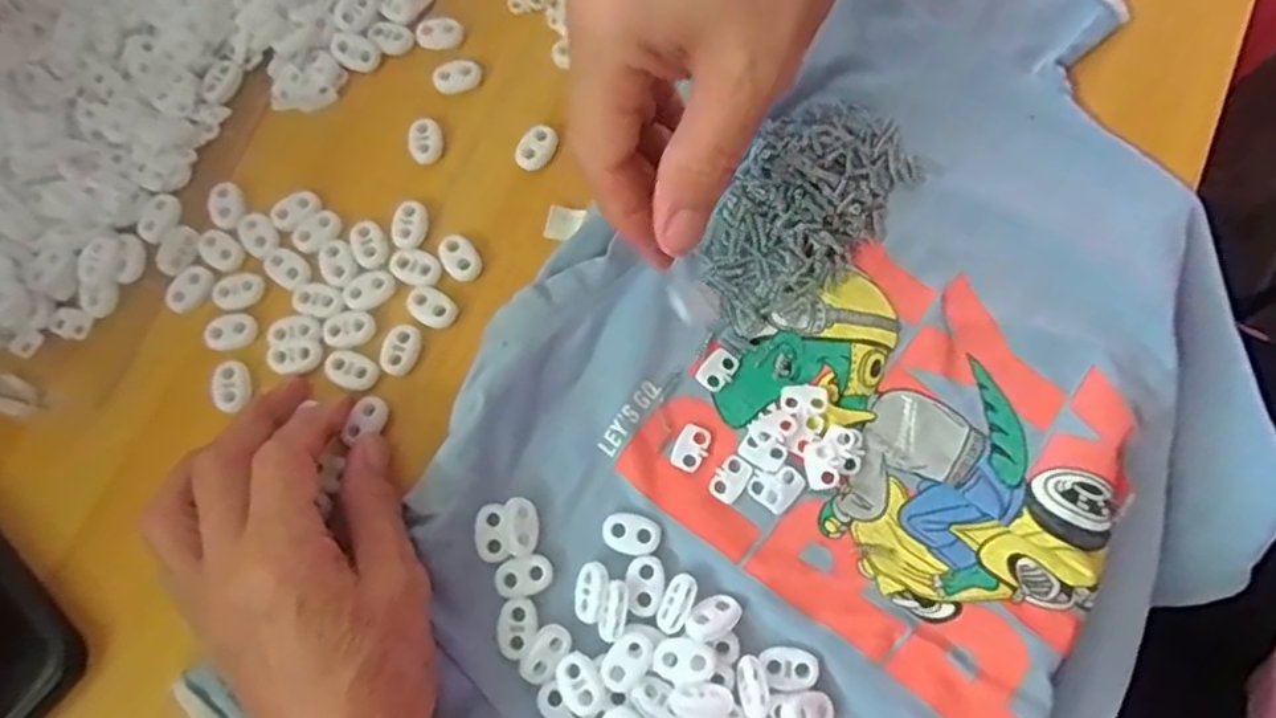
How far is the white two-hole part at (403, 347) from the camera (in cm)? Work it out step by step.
Edges: (400, 324), (400, 376)
Physical size ~ 2.2 cm
Size in pixels = 376 - 324 = 52 px
Focal length ~ 780 px
Distance from the camera = focal length * physical size / size in pixels = 780 * 2.2 / 52 = 33.0 cm
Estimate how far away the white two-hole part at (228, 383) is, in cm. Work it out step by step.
Edges: (231, 359), (231, 414)
Physical size ~ 2.3 cm
Size in pixels = 414 - 359 = 55 px
Distance from the camera = focal length * physical size / size in pixels = 780 * 2.3 / 55 = 32.6 cm
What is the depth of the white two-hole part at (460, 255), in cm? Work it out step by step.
Edges: (460, 234), (460, 281)
Physical size ~ 2.1 cm
Size in pixels = 281 - 234 = 47 px
Distance from the camera = focal length * physical size / size in pixels = 780 * 2.1 / 47 = 34.9 cm
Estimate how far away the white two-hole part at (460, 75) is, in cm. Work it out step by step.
Edges: (432, 83), (483, 69)
Physical size ~ 2.5 cm
Size in pixels = sqrt((483 - 432)**2 + (83 - 69)**2) = 53 px
Distance from the camera = focal length * physical size / size in pixels = 780 * 2.5 / 53 = 36.8 cm
